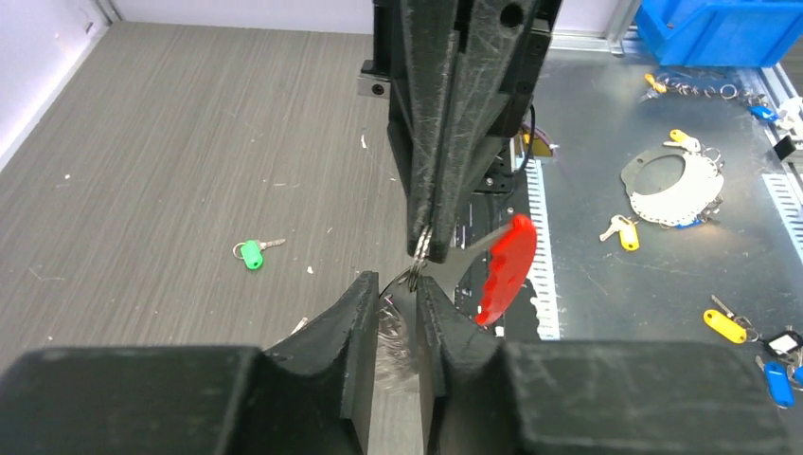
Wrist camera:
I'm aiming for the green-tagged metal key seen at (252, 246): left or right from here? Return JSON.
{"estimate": "left"}
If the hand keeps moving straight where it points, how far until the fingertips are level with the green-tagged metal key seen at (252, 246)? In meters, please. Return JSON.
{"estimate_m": 0.254}
